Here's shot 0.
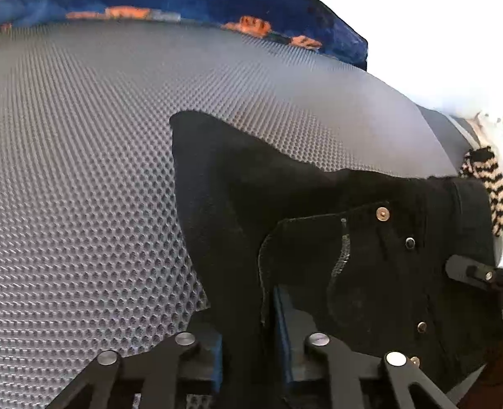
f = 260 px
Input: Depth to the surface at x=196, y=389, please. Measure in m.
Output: 0.062 metres
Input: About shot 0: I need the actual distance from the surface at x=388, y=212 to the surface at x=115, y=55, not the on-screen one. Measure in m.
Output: 0.324 metres
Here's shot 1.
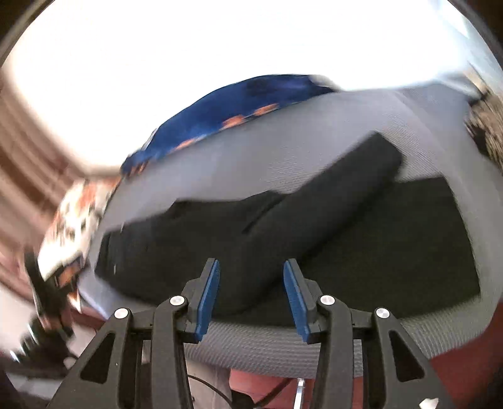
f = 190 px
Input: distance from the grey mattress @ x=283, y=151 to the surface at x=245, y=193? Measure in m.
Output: 0.128 metres
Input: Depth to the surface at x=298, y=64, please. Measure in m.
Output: 0.412 metres
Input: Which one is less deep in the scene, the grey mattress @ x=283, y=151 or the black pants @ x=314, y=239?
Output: The black pants
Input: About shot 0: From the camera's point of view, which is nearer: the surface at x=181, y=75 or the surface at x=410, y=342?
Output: The surface at x=410, y=342
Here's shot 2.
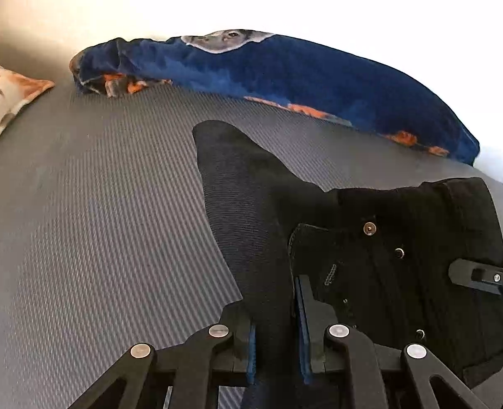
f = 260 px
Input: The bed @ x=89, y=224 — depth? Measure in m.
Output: 0.224 metres
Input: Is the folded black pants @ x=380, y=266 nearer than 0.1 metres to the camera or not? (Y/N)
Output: N
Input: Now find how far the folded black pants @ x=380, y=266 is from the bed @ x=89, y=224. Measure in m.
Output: 0.263 metres
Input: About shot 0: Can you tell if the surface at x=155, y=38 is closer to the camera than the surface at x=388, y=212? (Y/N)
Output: N
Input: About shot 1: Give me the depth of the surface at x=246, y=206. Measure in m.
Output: 0.342 metres
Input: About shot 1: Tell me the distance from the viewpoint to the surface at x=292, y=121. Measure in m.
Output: 0.450 metres
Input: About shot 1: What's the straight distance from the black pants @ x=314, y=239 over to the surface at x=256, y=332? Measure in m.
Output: 0.140 metres
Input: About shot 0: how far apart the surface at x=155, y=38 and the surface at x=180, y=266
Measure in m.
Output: 0.295 metres
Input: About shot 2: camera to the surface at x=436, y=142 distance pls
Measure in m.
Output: 0.391 metres
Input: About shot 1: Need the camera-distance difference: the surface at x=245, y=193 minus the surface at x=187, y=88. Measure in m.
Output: -0.107 metres
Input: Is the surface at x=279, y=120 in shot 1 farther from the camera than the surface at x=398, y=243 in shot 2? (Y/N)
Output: Y
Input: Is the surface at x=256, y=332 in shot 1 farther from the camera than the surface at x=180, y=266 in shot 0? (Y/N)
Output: Y
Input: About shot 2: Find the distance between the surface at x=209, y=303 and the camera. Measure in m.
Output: 0.204 metres
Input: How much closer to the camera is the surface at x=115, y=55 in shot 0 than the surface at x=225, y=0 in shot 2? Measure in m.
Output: 0.077 metres
